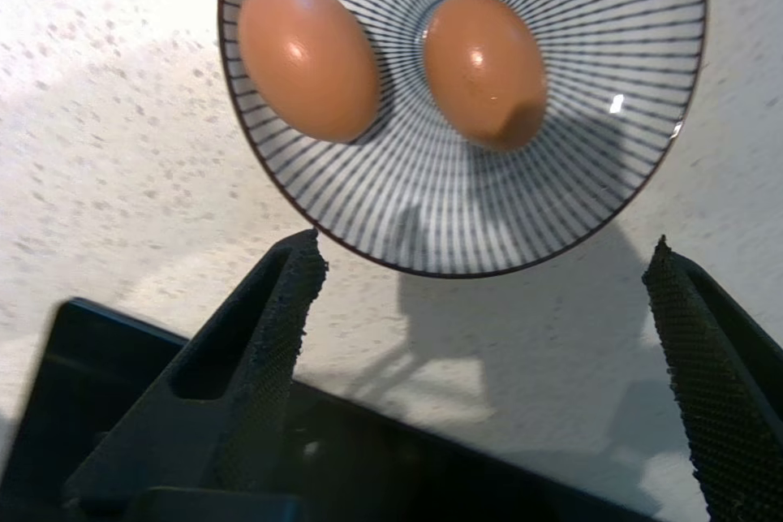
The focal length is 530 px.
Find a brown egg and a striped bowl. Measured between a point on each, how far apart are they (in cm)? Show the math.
Brown egg: pixel (307, 55), depth ≈ 18.1 cm
Striped bowl: pixel (449, 209), depth ≈ 23.8 cm
Offset across the image ≈ 6.8 cm
Depth offset = 23.8 − 18.1 = 5.7 cm
Distance = √(offset across the image² + depth offset²) = √(6.8² + 5.7²) = 8.9 cm
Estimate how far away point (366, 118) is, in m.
0.20
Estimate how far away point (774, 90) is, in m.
0.25
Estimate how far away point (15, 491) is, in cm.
27.1
